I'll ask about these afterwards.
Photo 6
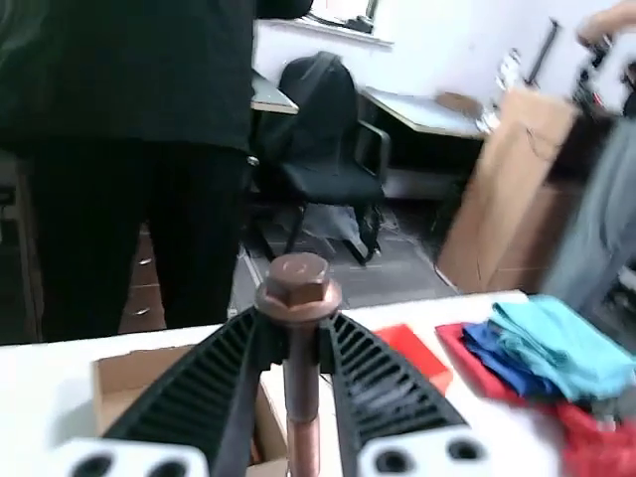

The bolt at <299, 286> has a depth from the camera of 119 millimetres.
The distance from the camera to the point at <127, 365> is 445 millimetres.
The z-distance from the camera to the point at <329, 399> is 505 millimetres.
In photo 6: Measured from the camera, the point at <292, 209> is 2203 millimetres away.
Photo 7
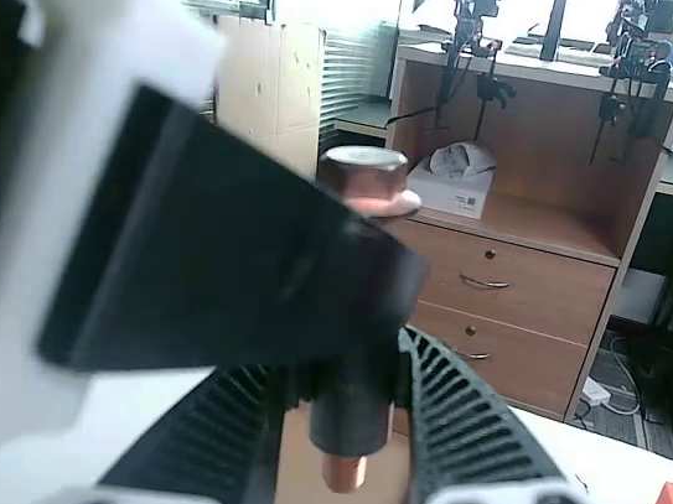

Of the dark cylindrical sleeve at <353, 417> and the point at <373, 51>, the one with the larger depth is the point at <373, 51>.
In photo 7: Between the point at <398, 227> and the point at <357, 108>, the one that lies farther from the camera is the point at <357, 108>.
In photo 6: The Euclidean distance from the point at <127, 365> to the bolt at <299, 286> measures 390 millimetres.
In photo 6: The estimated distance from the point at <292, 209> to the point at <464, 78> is 1066 millimetres.
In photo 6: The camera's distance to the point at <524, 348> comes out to 566 millimetres.
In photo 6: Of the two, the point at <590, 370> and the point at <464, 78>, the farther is the point at <464, 78>.
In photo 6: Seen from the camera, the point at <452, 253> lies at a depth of 1997 millimetres.
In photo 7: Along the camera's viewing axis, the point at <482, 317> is 1149 millimetres out.
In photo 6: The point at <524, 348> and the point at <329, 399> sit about 258 millimetres from each other.
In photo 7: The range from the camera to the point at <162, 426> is 97 millimetres.
